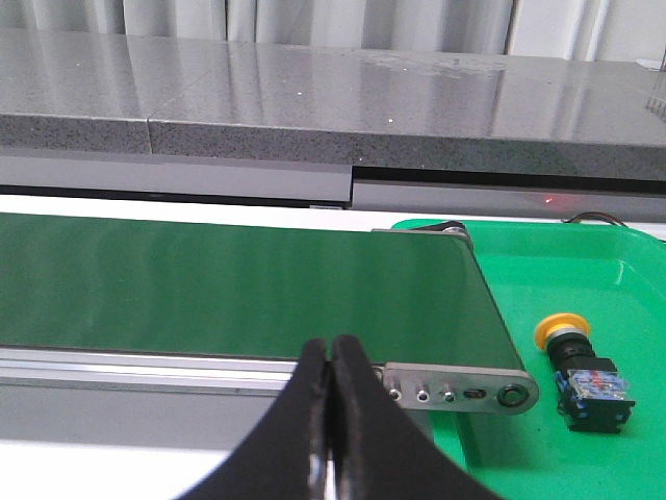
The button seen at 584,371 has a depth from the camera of 12.8 in.
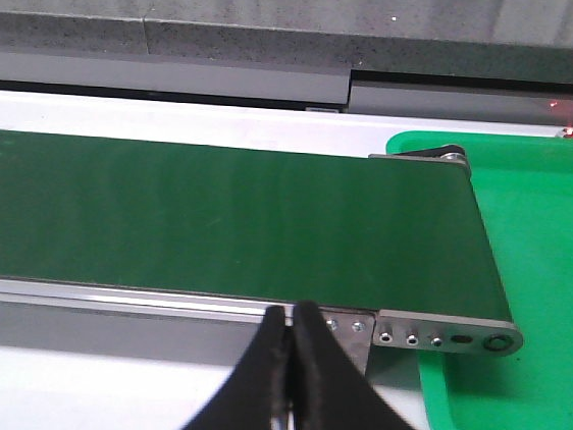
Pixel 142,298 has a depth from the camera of 11.5 in.
